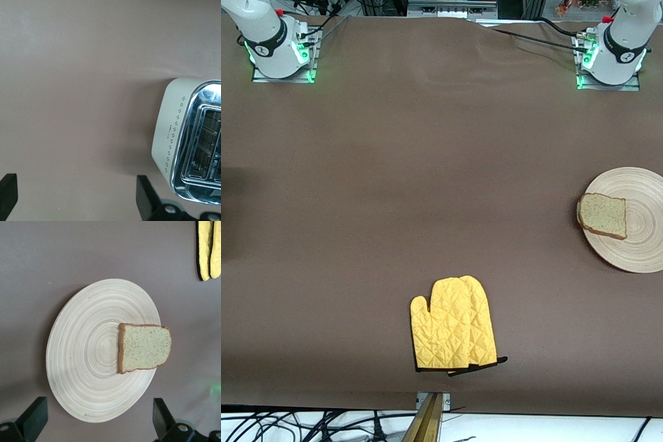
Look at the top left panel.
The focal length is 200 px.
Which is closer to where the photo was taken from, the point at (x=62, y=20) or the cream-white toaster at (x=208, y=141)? The cream-white toaster at (x=208, y=141), by the look of it.
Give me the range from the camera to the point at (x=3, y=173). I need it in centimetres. The camera is 58.1 cm from the point at (x=3, y=173).
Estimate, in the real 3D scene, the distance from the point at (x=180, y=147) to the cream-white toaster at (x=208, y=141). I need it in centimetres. Just about 6.8 cm.
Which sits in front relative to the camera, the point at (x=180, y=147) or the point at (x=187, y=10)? That's the point at (x=180, y=147).
